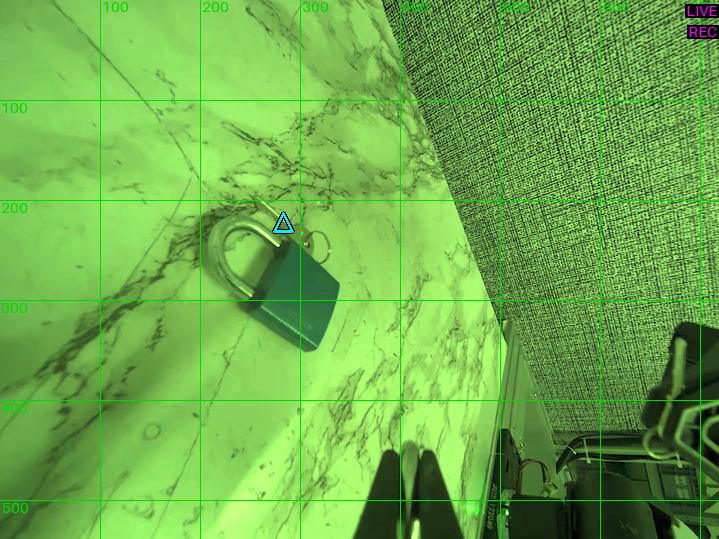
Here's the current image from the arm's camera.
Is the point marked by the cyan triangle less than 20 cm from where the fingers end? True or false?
True.
